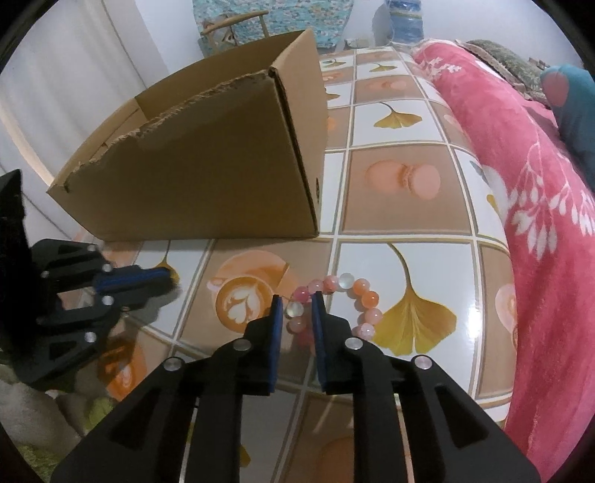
**Question:** Which object lies further away from the lens, the surface at column 150, row 74 or the surface at column 458, row 206? Reply in plain English.
**Answer:** It would be the surface at column 150, row 74.

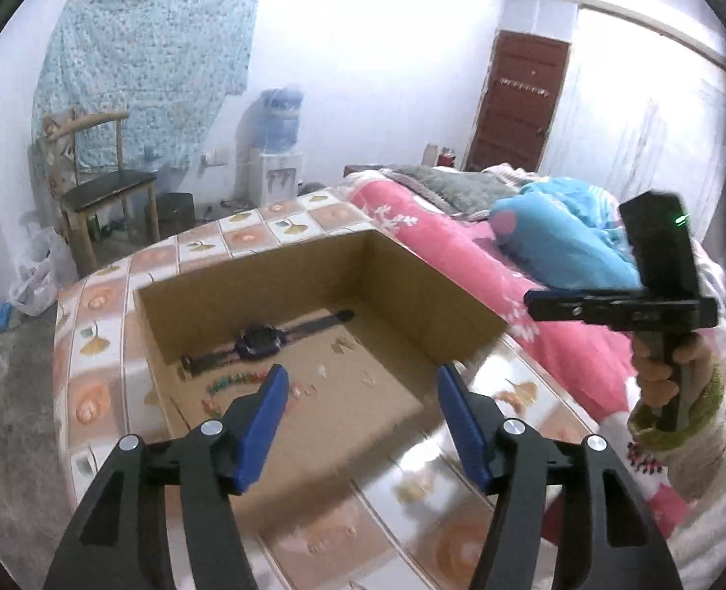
**Question:** Which object lies further away from the lens, the surface at column 149, row 412 or the surface at column 430, row 65? Reply in plain English.
**Answer:** It would be the surface at column 430, row 65.

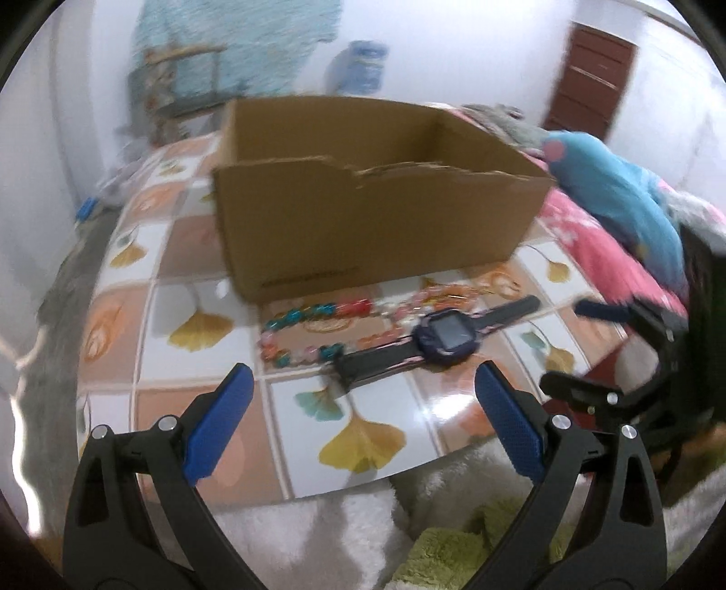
**Question:** Which object lies further away from the lens, the surface at column 276, row 425 or the surface at column 475, row 399? Reply in plain English.
**Answer:** It would be the surface at column 475, row 399.

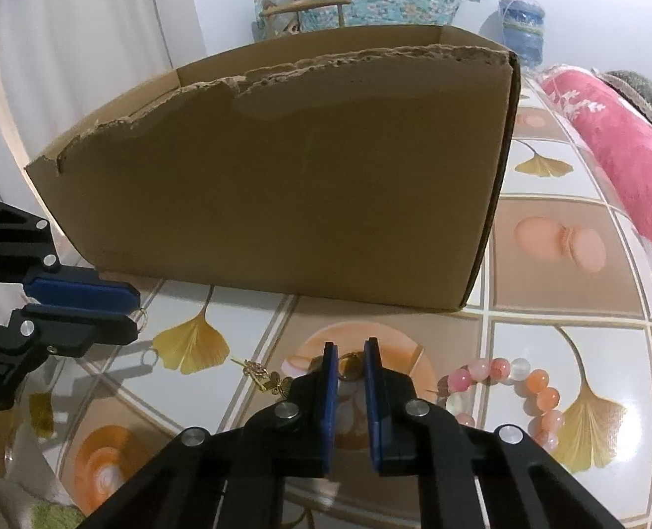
**Question:** Which object lies further away from the lens, the surface at column 367, row 57 or the surface at column 425, row 231? Reply in plain English.
**Answer:** It would be the surface at column 425, row 231.

